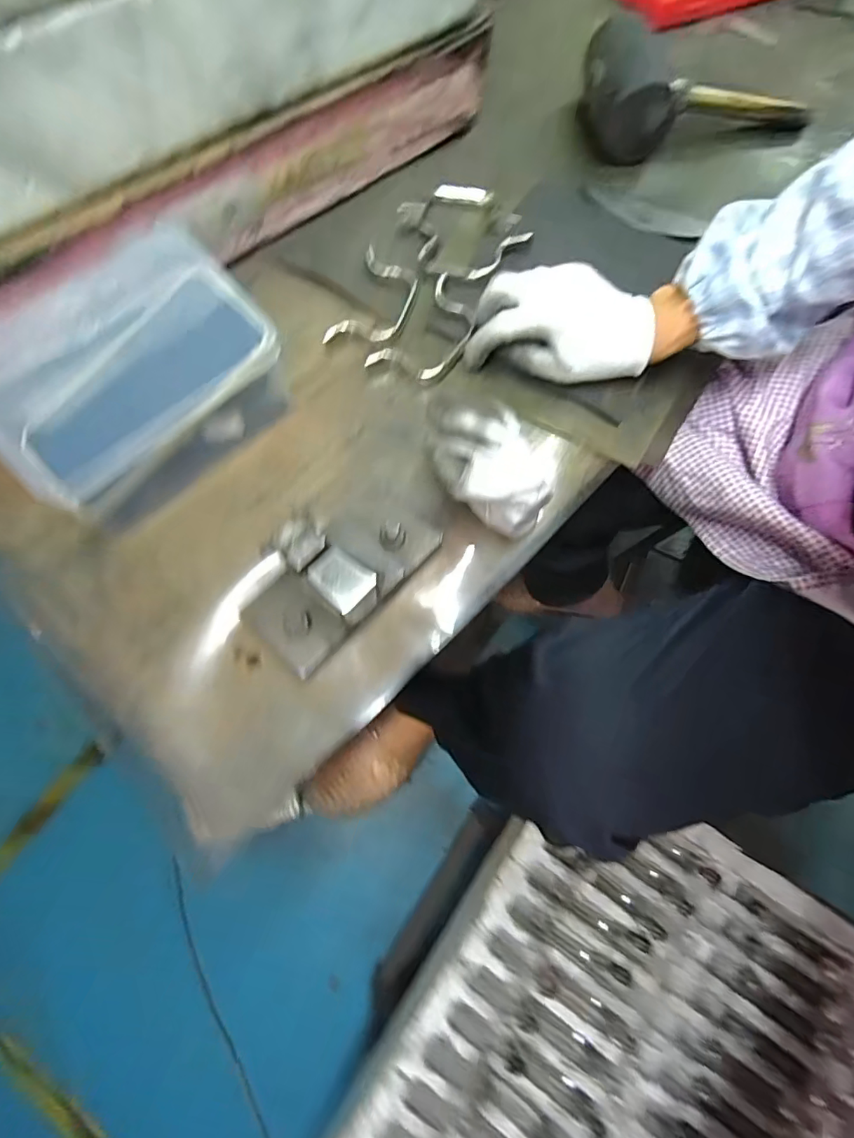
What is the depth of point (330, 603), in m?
0.294
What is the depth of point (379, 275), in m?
0.421
